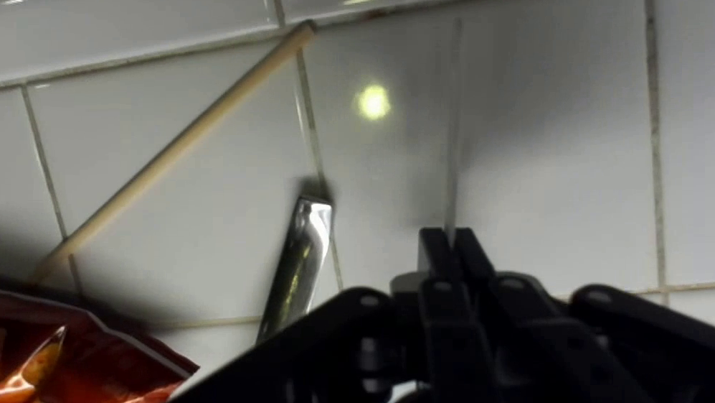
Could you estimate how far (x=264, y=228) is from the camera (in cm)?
20.0

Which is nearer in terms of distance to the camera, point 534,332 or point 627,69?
point 534,332

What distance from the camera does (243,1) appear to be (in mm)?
179

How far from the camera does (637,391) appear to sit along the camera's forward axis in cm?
8.4

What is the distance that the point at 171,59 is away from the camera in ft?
0.625

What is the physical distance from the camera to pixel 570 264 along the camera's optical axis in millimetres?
181

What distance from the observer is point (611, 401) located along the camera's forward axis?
0.081 m

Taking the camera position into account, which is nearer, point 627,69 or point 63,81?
point 627,69

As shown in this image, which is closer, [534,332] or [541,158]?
[534,332]

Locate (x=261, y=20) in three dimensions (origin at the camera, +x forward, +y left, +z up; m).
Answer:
(0.180, 0.033, 0.062)

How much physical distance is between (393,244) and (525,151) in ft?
0.184

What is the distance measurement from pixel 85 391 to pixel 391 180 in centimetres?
13.4

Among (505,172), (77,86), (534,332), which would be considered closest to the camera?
(534,332)

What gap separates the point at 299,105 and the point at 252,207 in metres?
0.043

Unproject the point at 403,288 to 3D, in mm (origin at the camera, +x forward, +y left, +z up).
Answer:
(137, -12, -23)

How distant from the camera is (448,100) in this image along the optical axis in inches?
6.95

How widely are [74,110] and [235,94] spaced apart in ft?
0.219

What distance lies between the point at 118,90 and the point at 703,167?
0.203m

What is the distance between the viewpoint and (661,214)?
17.2 cm

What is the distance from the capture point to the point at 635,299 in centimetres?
12.0

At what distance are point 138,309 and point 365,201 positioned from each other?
0.107 m

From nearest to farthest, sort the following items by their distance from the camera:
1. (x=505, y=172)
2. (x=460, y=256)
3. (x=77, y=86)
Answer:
1. (x=460, y=256)
2. (x=505, y=172)
3. (x=77, y=86)

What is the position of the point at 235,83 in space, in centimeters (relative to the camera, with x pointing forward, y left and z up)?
(18.8, 4.4, 4.2)
